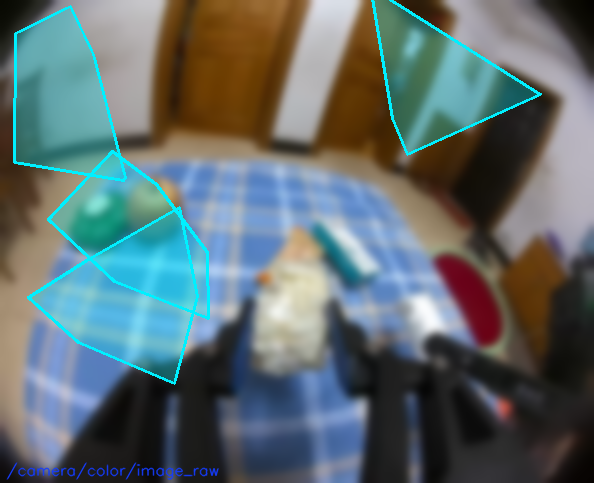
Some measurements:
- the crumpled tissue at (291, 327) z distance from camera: 95 millimeters
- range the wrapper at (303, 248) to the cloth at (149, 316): 174 millimeters
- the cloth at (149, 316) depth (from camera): 168 millimeters
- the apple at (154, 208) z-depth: 199 millimeters
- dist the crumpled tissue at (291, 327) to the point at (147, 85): 1827 millimeters
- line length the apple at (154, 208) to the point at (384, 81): 2564 millimeters
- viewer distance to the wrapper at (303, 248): 252 millimeters
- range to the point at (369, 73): 1650 millimeters
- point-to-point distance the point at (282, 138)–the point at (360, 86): 988 millimeters
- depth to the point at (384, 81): 1804 millimeters
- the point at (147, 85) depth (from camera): 1056 millimeters
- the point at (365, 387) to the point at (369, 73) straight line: 2441 millimeters
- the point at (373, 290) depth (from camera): 261 millimeters
